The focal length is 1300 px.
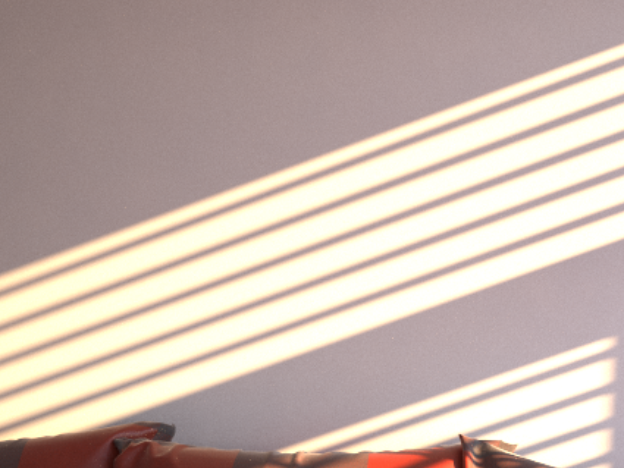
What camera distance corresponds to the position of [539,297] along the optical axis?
8.43 feet

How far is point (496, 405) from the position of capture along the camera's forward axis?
258cm

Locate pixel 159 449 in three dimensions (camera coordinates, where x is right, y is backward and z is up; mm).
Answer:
(-291, -2495, -410)

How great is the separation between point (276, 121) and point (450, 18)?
398 mm

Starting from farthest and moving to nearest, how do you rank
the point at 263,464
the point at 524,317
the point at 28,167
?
the point at 28,167
the point at 524,317
the point at 263,464

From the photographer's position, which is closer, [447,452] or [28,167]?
[447,452]

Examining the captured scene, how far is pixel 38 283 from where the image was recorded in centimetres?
278

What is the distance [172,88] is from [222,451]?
749 millimetres

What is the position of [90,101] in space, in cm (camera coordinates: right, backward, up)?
(-44, -277, 26)

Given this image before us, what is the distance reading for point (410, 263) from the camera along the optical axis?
2.63 metres

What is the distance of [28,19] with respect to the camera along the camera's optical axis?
2799mm

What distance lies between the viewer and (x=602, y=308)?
2543 millimetres

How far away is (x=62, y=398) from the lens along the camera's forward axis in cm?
277

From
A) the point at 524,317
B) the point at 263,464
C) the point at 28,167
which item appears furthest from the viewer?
the point at 28,167

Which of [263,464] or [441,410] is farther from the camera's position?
[441,410]

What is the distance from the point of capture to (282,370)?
2674 mm

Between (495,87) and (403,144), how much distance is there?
0.21m

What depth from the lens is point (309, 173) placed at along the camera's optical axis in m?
2.67

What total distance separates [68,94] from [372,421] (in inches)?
35.4

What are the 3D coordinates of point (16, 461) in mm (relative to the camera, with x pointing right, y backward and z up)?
(-557, -2512, -432)

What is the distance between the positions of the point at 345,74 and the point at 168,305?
0.59 metres

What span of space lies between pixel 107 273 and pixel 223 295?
245mm

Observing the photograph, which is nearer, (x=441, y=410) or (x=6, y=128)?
(x=441, y=410)
